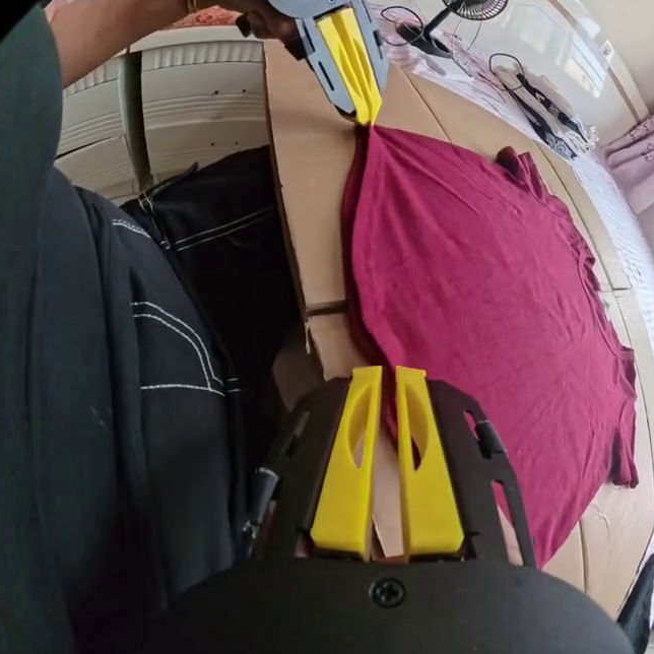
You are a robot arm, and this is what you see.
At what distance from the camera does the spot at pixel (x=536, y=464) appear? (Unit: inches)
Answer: Roughly 8.6 in.
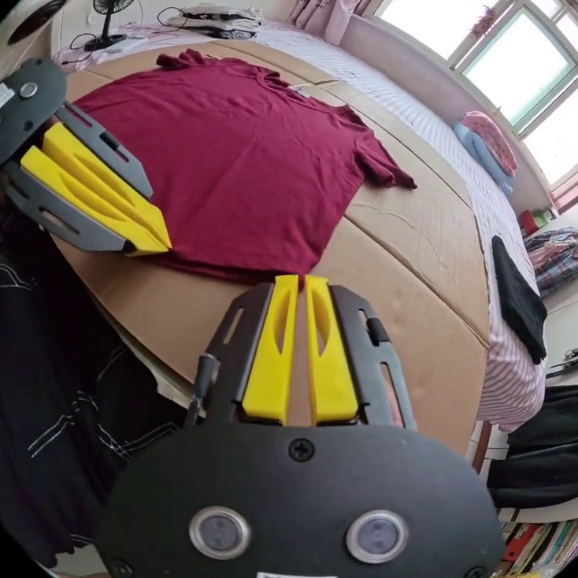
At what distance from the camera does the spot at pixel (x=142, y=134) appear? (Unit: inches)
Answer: Roughly 8.9 in.
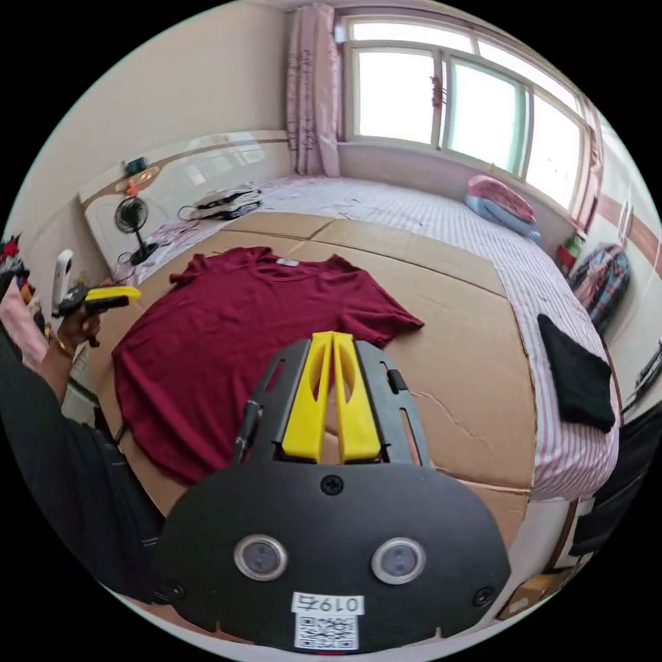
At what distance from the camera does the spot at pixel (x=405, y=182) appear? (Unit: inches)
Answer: Roughly 60.6 in.
